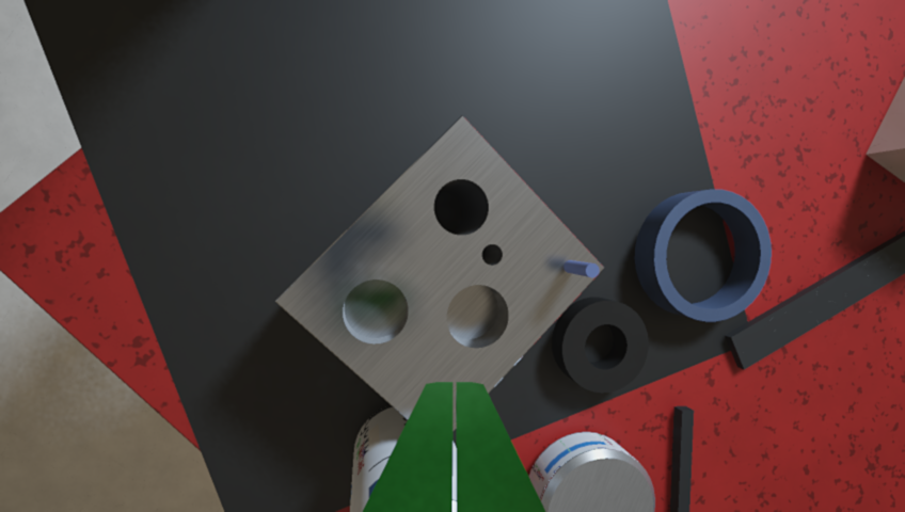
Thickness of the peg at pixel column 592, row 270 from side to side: 7mm
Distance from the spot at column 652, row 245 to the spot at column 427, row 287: 173mm
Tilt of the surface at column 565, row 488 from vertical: 89 degrees
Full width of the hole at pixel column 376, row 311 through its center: 33mm
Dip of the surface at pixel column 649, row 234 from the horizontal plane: 90 degrees
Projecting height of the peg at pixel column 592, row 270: 26mm
